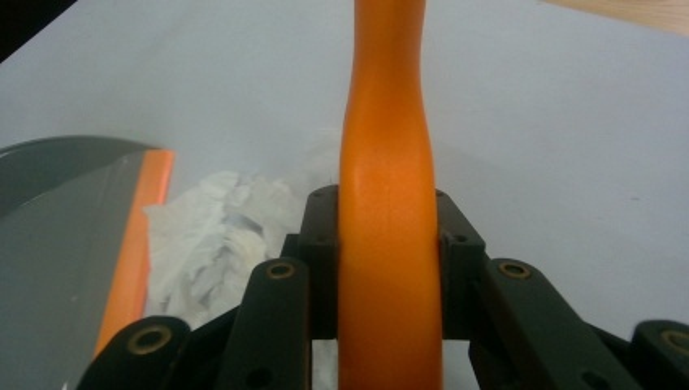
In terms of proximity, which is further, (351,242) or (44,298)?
(44,298)

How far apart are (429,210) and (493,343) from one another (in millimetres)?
31

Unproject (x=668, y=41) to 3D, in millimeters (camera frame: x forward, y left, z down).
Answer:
(181, -167, -79)

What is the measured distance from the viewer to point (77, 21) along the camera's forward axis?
0.326 m

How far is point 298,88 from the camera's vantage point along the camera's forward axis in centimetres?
22.6

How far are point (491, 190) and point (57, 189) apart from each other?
0.273 m

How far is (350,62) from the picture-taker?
0.740 feet

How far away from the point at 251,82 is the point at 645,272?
0.235 metres

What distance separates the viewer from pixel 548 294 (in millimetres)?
63

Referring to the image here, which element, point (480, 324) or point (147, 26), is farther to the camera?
point (147, 26)

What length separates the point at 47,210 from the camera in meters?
0.231

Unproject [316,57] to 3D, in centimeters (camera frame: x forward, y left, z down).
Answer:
(23.5, 1.9, -9.1)

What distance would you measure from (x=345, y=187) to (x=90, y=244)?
199 millimetres

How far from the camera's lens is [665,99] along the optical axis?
16.9 cm

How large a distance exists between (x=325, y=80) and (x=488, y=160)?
0.364 ft

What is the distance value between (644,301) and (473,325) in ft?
0.355

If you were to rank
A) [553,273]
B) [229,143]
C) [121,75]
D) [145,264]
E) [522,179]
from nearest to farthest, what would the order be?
[553,273] < [522,179] < [145,264] < [229,143] < [121,75]

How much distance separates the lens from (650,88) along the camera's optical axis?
17.2 centimetres

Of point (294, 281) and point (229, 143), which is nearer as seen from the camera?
point (294, 281)

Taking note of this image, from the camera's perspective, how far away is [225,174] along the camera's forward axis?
0.689ft

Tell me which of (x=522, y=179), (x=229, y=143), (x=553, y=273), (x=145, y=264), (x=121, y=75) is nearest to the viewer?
(x=553, y=273)

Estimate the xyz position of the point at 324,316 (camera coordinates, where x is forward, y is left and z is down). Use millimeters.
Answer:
(79, 4, 27)

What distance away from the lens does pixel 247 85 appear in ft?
0.782
